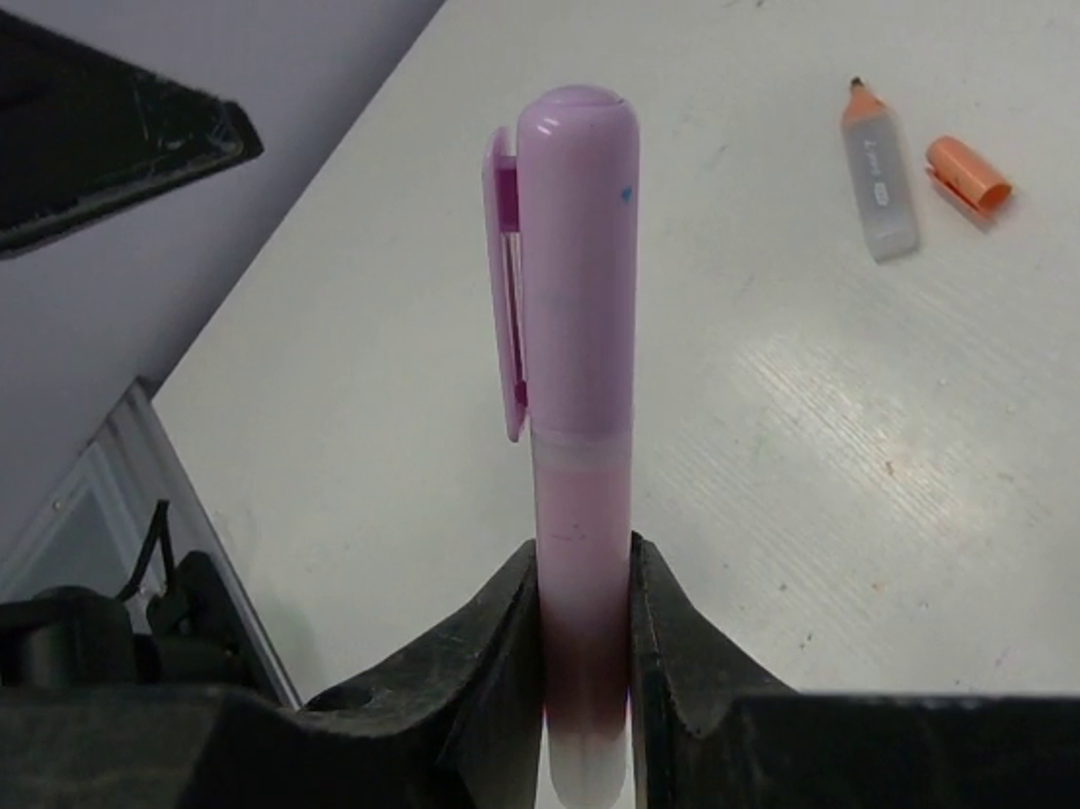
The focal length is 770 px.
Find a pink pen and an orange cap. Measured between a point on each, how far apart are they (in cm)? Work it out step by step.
Pink pen: pixel (564, 199), depth: about 8.6 cm
Orange cap: pixel (962, 174), depth: about 35.3 cm
Offset across the image: about 19.7 cm
Depth offset = 35.3 - 8.6 = 26.7 cm
Distance = sqrt(offset across the image^2 + depth offset^2) = sqrt(19.7^2 + 26.7^2) = 33.2 cm
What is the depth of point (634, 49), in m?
0.49
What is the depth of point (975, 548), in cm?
33.4
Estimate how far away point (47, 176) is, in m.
0.17
